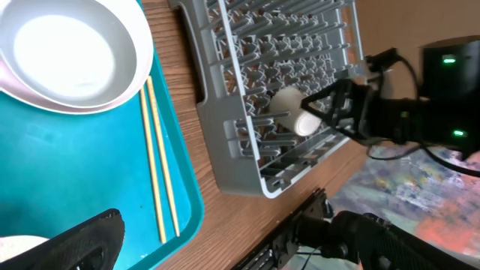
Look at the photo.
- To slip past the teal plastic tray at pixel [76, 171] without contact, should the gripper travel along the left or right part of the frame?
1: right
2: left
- 1
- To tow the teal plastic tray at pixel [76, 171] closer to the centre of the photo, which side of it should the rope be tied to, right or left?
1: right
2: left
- 1
